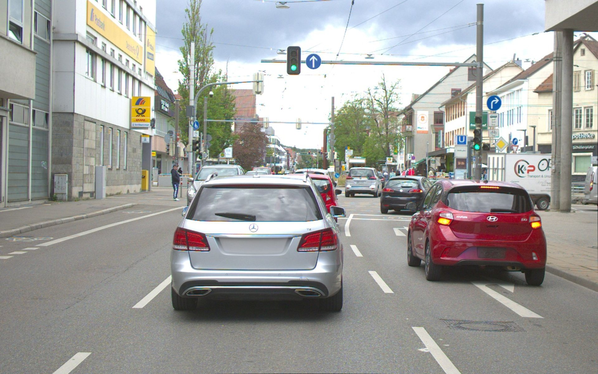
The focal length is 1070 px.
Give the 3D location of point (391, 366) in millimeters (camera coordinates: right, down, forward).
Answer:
(754, 1453, 8551)

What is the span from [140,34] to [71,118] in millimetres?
14989

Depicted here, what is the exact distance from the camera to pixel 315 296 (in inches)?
401

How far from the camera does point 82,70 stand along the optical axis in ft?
140

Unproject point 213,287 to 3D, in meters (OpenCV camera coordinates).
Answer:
(-0.79, 0.98, 10.15)

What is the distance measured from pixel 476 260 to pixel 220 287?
213 inches

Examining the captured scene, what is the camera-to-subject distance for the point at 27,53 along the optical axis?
110 feet

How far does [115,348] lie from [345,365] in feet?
6.85

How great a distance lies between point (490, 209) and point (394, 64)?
83.5ft

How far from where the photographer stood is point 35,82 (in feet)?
113

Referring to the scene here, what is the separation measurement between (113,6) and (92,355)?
4157cm

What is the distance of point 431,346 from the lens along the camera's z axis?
31.1ft

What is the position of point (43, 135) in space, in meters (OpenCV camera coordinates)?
(-9.36, -1.76, 39.42)

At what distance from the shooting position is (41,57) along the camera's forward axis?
35.5 meters

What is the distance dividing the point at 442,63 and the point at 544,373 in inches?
1253

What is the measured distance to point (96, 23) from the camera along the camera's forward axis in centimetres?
4476

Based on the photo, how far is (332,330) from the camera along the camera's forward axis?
1048 centimetres

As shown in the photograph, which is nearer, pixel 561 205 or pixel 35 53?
pixel 35 53

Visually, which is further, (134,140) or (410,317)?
(134,140)

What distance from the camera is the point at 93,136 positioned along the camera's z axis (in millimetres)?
44484

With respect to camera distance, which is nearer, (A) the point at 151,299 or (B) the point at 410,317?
(B) the point at 410,317

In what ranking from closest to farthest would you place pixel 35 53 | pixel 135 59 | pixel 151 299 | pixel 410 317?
1. pixel 410 317
2. pixel 151 299
3. pixel 35 53
4. pixel 135 59

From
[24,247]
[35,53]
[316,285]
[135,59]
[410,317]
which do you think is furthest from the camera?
[135,59]
